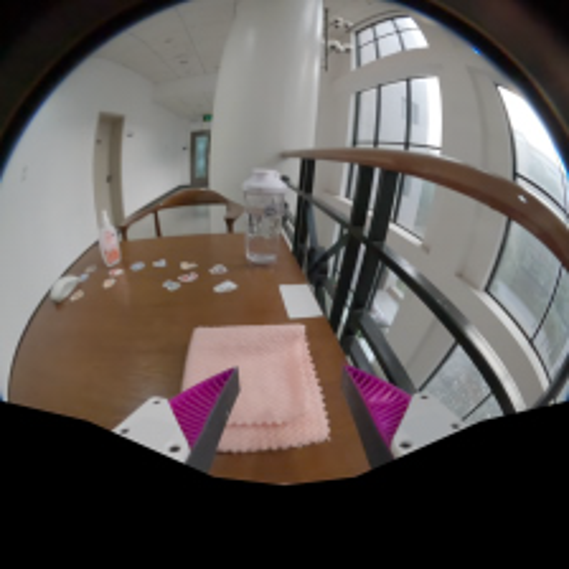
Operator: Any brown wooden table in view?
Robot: Yep
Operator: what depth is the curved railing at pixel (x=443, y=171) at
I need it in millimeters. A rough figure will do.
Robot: 219 mm.
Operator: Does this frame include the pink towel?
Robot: Yep
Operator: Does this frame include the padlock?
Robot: Nope
